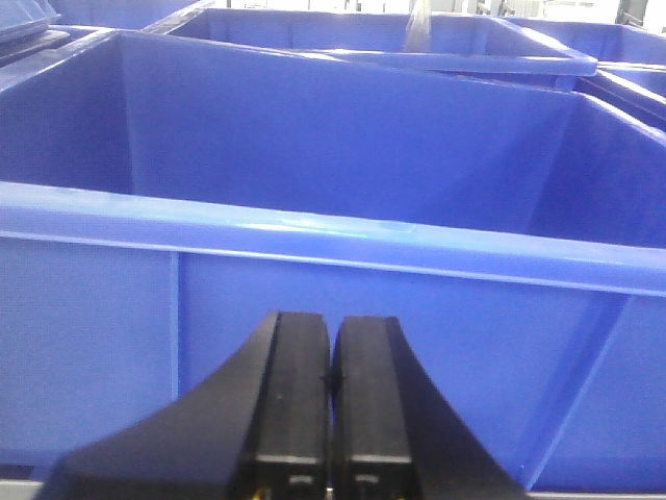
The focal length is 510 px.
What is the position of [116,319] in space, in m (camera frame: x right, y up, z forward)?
(-0.092, -0.041, 0.232)

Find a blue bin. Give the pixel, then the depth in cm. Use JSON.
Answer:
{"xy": [313, 302], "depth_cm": 22.8}

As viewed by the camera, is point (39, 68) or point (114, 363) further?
point (39, 68)

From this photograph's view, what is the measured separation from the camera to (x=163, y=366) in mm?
233

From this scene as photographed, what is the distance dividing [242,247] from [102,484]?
16.1 centimetres

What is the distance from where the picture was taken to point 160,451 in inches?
2.50

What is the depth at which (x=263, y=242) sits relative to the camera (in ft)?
0.695

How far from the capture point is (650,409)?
0.272 metres

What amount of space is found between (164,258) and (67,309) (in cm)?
5.3

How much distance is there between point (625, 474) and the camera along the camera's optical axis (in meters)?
0.297

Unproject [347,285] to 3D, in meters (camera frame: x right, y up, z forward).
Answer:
(0.011, -0.024, 0.211)

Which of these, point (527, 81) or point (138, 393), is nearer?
point (138, 393)

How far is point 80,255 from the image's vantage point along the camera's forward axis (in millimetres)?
211

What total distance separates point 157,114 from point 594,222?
0.423 metres

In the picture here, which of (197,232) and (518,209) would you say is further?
(518,209)

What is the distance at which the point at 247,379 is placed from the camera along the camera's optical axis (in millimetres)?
88

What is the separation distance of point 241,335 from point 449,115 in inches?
13.44

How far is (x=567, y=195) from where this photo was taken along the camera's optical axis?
507mm
